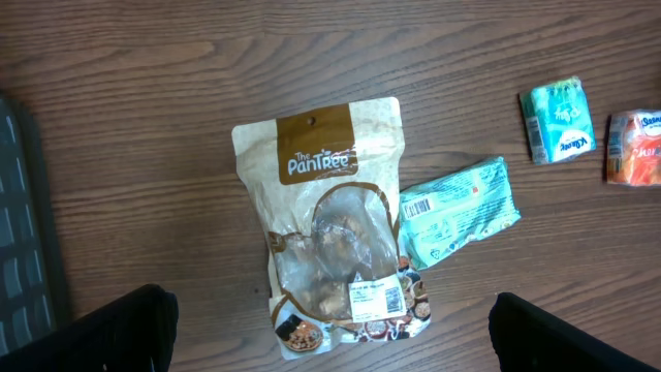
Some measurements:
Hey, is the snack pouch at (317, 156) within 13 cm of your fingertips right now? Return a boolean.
false

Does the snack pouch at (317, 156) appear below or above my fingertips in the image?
above

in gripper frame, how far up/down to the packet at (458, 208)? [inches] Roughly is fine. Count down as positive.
3

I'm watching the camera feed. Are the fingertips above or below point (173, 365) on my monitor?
above

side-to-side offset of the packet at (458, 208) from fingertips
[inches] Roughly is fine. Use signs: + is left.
-5

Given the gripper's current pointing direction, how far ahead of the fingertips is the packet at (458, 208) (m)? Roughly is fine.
0.21

